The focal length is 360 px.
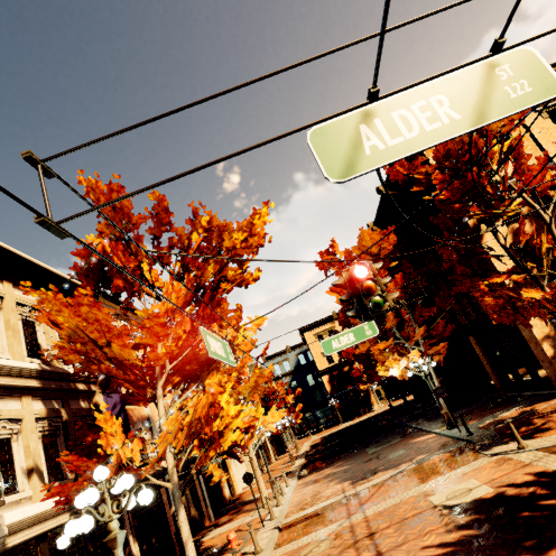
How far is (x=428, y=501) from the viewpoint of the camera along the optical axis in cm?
908

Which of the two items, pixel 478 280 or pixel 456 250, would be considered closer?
pixel 478 280

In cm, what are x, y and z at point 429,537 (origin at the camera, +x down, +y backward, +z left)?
(555, -718, -325)

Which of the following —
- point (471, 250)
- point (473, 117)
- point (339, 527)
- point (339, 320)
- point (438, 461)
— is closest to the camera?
point (473, 117)

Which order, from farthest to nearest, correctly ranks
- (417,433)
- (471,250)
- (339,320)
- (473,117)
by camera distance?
(339,320) → (417,433) → (471,250) → (473,117)

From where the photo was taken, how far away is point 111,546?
5595 mm

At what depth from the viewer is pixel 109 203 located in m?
2.54

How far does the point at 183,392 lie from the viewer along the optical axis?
1171 cm

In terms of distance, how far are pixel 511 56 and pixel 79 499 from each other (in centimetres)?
791

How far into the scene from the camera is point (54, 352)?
12341 mm

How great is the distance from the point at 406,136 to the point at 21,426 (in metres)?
12.0

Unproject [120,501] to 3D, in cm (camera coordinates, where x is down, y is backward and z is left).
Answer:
(371, -587, 259)

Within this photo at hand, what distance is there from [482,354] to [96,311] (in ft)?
62.2

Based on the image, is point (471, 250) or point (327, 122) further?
point (471, 250)

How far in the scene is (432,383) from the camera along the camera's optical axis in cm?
1757

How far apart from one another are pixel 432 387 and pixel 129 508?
14.3 meters

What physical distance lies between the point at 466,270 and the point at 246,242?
29.0 feet

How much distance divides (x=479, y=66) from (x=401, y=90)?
557mm

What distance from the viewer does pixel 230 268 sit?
1270cm

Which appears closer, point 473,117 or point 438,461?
point 473,117

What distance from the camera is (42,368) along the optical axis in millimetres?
10908

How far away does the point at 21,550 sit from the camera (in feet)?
27.6

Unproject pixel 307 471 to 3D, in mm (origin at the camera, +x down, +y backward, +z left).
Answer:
(12484, -22308, -1938)
